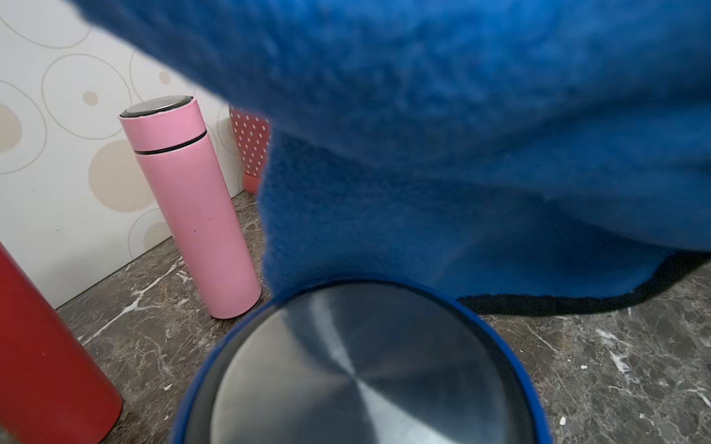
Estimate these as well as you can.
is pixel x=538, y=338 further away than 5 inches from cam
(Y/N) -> Y
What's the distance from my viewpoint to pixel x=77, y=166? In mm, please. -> Around 475 millimetres.
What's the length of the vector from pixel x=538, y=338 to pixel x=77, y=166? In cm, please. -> It comes to 61.1 centimetres.
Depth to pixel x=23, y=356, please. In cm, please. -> The camera is 23.7 centimetres from pixel x=23, y=356.
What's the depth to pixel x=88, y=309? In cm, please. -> I'd estimate 43.6 centimetres.
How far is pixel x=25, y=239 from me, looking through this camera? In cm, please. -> About 44.3 centimetres.
